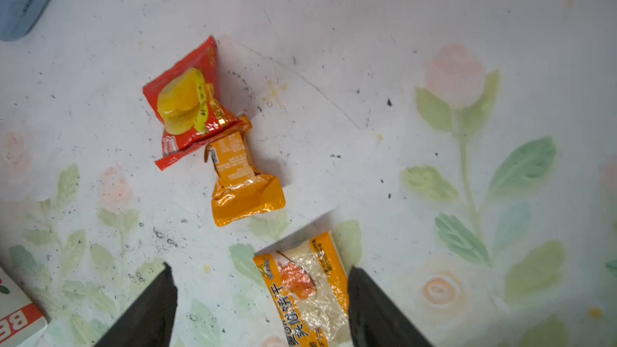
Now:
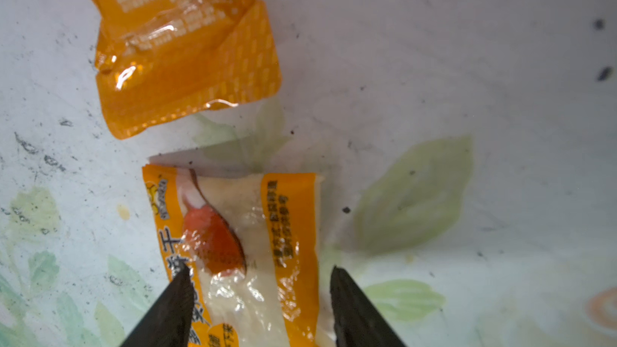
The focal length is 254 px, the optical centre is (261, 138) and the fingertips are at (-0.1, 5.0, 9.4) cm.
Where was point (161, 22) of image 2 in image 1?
[242, 183]
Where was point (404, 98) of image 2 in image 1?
[331, 205]
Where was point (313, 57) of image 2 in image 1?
[296, 191]
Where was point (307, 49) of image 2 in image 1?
[293, 188]
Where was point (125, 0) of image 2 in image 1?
[231, 176]
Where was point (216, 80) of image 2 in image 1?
[262, 202]
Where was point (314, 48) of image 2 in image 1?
[296, 188]
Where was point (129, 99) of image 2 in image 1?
[225, 209]
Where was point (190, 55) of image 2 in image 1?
[252, 192]
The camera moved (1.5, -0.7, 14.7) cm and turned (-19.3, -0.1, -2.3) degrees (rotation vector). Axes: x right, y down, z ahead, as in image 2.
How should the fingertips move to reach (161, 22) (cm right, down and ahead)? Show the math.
Same point in image 1: (242, 183)
Lens distortion: small
With the camera's turn undone = (242, 183) rotated by (19.3, 0.1, 2.3) degrees = (242, 96)
Disparity in x = 242 - 161 = 81 px
Pixels from centre = 242 - 261 = -19 px
Depth = (focal length * move right - pixels from centre * move ahead) / disparity = (254 * 1.5 - (-19) * 14.7) / 81 = (381 - (-279.3)) / 81 = 660.3 / 81 = 8.2 cm
Right of the camera: about -3.2 cm
Down from the camera: about -3.5 cm
Offset = (right, down, depth) - fingertips = (-3.2, -3.5, 8.2) - (-0.1, 5.0, 9.4) = (-3.1, -8.5, -1.2) cm
If I closed now, would that point be between the fingertips? no
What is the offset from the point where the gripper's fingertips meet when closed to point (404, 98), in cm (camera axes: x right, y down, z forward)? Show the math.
Same point in image 1: (331, 205)
Lens distortion: small
With the camera's turn undone = (331, 205) rotated by (19.3, 0.1, 2.3) degrees = (328, 121)
Disparity in x = 328 - 404 = -76 px
Pixels from centre = 328 - 261 = 67 px
Depth = (focal length * move right - pixels from centre * move ahead) / disparity = (254 * 1.5 - 67 * 14.7) / (-76) = (381 - 984.9) / (-76) = -603.9 / (-76) = 7.9 cm
Right of the camera = (x - centre x) * depth / focal length = (404 - 261) * 7.9 / 254 = 4.4 cm
Down from the camera = (y - centre y) * depth / focal length = (98 - 138) * 7.9 / 254 = -1.2 cm
Offset = (right, down, depth) - fingertips = (4.4, -1.2, 7.9) - (-0.1, 5.0, 9.4) = (4.5, -6.2, -1.5) cm
If I closed now, would that point be between the fingertips? no
